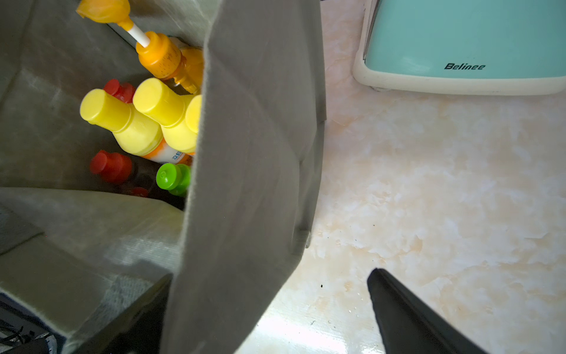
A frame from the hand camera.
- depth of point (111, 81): 21 centimetres.
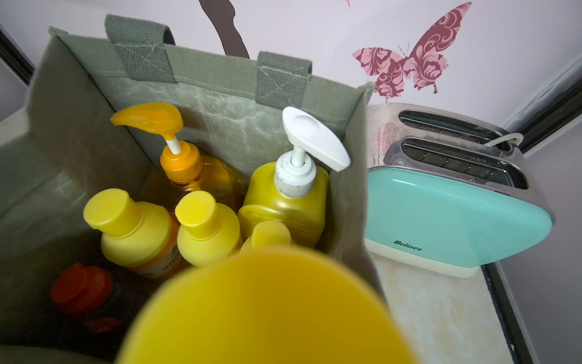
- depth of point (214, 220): 16 centimetres.
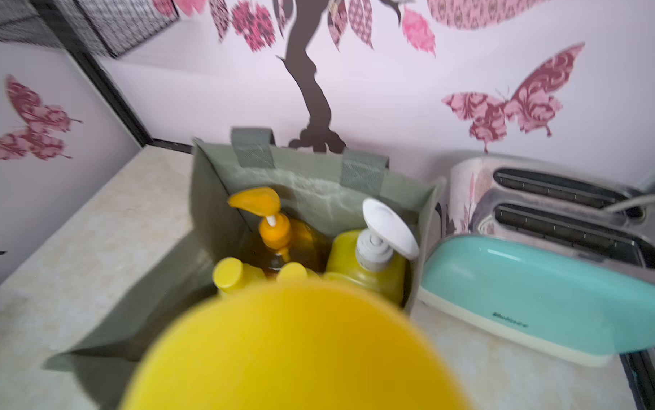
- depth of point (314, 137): 57 centimetres.
